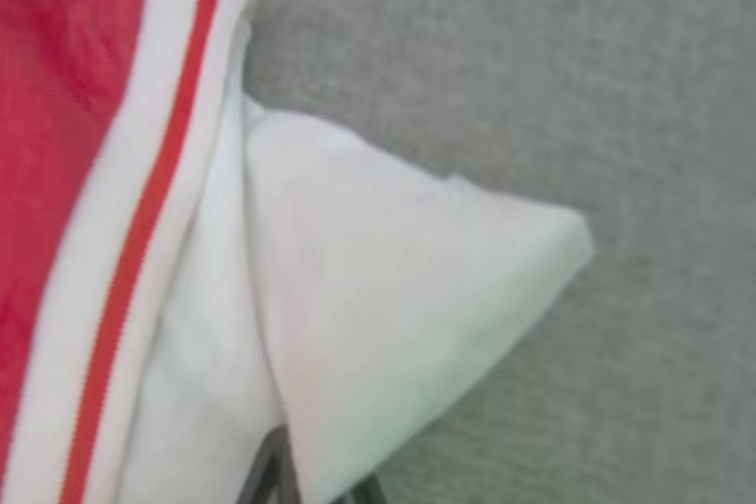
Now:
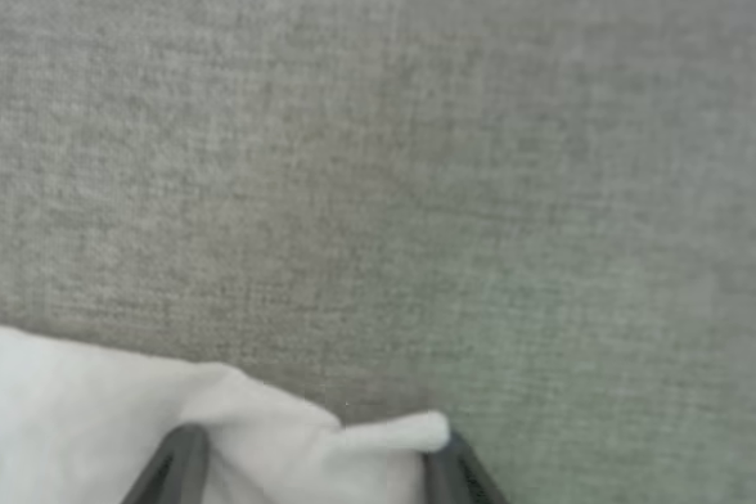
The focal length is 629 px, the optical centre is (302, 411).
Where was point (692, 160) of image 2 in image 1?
[662, 114]
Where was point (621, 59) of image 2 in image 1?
[622, 41]
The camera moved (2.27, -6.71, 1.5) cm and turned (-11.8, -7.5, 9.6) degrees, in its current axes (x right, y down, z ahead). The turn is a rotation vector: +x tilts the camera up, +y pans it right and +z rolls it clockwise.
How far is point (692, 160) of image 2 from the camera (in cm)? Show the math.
Match in image 1: (662, 114)
Lens distortion: too large to triangulate
Depth ≈ 9.4 cm
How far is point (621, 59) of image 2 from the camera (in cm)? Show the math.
Match in image 1: (622, 41)
Lens distortion: too large to triangulate
Depth ≈ 9.1 cm
